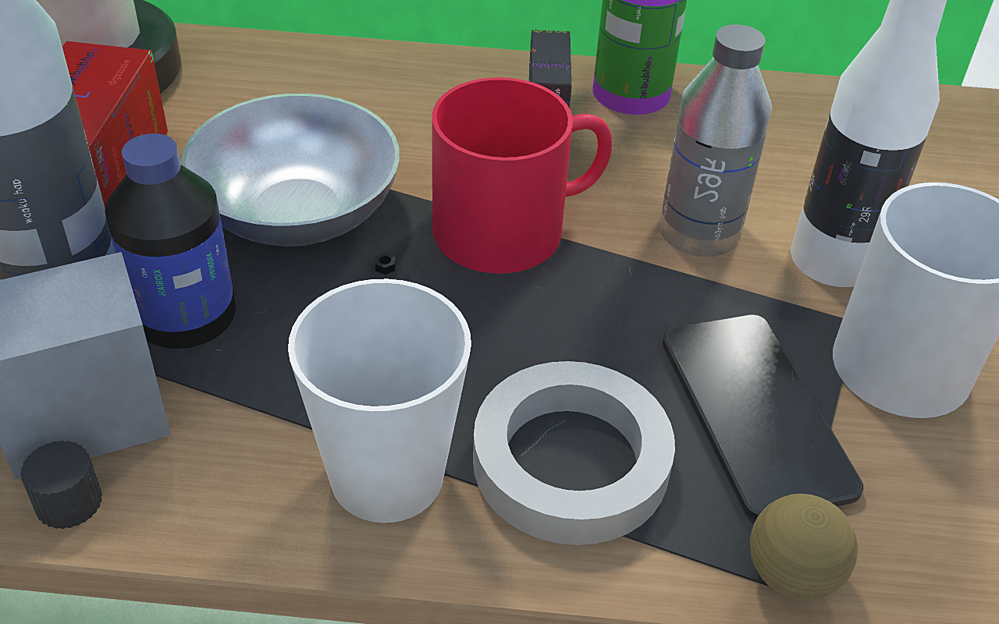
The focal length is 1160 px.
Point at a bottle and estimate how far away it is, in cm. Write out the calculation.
Location: (171, 245)
Edges: (122, 252), (222, 227)
Apparent size = √((222 - 122)² + (252 - 227)²) = 103 px
Physical size ≈ 5.8 cm
Depth = focal length · physical size / apparent size = 1160 · 5.8 / 103 = 65.3 cm
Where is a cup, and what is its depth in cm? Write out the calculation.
Location: (382, 367)
Edges: (358, 282), (431, 503)
Apparent size = √((431 - 358)² + (503 - 282)²) = 233 px
Physical size ≈ 12.9 cm
Depth = focal length · physical size / apparent size = 1160 · 12.9 / 233 = 64.2 cm
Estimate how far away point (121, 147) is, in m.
0.793
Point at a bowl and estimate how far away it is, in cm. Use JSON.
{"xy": [294, 166], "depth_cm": 83.9}
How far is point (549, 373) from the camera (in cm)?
68.2
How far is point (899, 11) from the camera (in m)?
0.658
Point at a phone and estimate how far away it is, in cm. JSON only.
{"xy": [759, 413], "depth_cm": 68.7}
